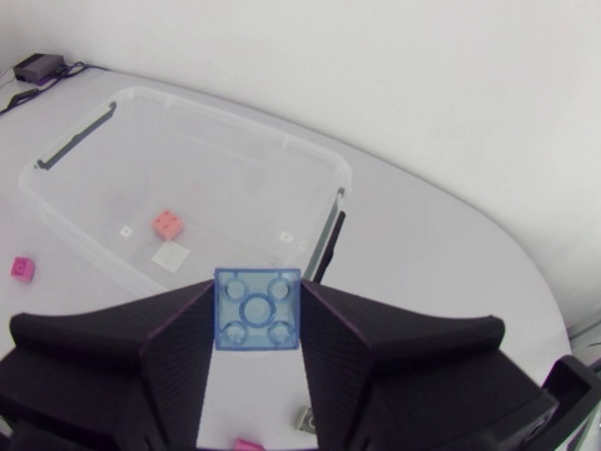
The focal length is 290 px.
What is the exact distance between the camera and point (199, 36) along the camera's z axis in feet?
1.550

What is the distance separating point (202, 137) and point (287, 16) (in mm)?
298

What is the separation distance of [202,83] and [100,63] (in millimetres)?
382

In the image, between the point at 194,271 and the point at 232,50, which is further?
the point at 232,50

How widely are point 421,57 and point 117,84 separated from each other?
70.0 cm

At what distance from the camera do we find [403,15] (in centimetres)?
34.2

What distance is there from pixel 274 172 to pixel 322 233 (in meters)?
0.109

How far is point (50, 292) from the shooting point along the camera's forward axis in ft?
0.880

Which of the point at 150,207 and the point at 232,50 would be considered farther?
the point at 232,50

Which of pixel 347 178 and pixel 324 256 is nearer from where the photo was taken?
pixel 324 256

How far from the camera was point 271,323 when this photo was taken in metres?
0.093

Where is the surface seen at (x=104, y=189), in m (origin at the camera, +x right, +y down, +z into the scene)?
(-0.244, -0.043, 0.294)

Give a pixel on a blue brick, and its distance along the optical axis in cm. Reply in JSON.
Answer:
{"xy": [257, 308], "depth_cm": 9.4}

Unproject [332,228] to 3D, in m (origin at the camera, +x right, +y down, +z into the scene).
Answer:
(0.026, 0.003, 0.229)

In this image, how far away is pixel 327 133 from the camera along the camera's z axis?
1.884ft

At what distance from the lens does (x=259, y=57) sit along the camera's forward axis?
48.1 cm

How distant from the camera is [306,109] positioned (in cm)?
54.6

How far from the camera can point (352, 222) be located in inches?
17.81
